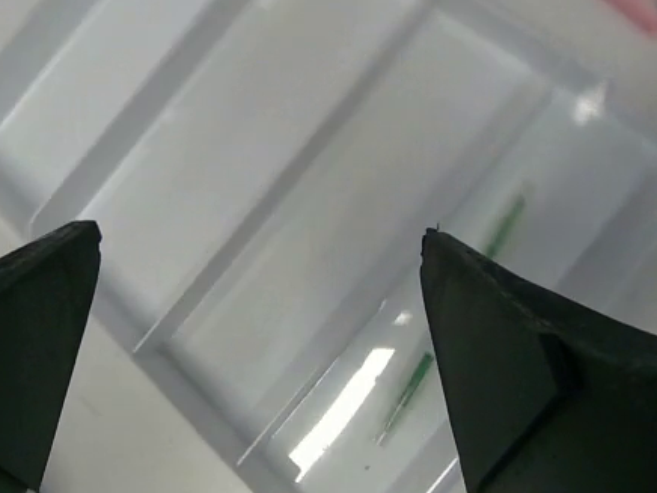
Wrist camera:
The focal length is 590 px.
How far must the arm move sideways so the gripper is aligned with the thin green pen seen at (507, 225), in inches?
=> Right: 4.9 in
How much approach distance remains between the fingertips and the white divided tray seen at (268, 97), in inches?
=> 7.3 in
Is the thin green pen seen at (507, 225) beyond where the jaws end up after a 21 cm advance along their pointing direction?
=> No
